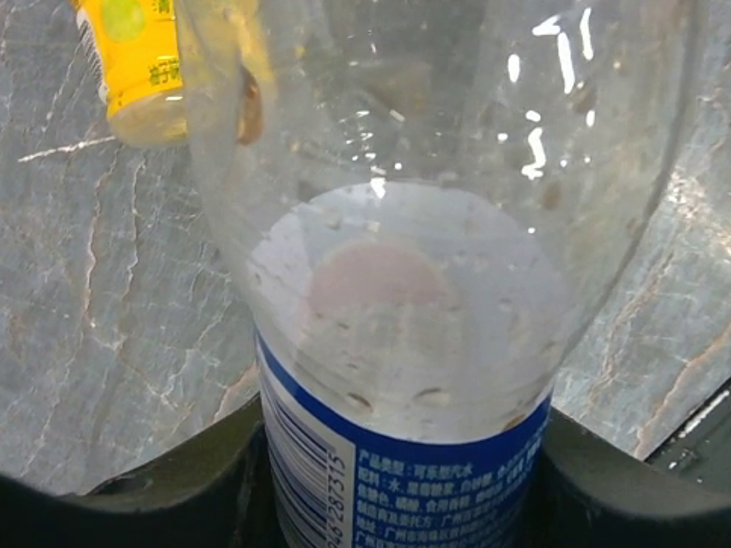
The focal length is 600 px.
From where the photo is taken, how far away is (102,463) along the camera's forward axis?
324mm

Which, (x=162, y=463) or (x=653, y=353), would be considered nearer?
(x=162, y=463)

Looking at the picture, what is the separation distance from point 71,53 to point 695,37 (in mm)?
285

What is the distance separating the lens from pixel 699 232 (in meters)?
0.27

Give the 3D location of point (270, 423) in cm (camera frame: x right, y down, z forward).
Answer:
(-1.4, 2.2, 8.8)

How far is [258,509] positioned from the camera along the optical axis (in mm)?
73

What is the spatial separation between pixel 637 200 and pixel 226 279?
19.7 centimetres

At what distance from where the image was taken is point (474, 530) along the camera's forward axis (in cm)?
7.7

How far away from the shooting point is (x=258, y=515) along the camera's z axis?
0.07 meters

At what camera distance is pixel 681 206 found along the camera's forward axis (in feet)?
0.87

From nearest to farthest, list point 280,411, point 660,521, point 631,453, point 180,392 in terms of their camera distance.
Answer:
point 660,521
point 280,411
point 631,453
point 180,392

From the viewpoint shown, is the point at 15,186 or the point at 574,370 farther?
the point at 15,186

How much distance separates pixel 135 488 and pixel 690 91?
0.27 metres

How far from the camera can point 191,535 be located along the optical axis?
5.1 centimetres

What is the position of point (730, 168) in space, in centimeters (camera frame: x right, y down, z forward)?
(16.6, -4.8, 25.9)

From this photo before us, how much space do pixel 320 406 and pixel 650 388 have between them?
0.835 feet

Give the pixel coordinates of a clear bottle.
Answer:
[395, 503]

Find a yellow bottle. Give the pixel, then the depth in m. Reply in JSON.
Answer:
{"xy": [123, 32], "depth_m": 0.221}

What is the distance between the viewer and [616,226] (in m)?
0.26

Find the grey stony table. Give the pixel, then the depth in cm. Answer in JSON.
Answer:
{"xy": [47, 303], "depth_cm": 31.2}
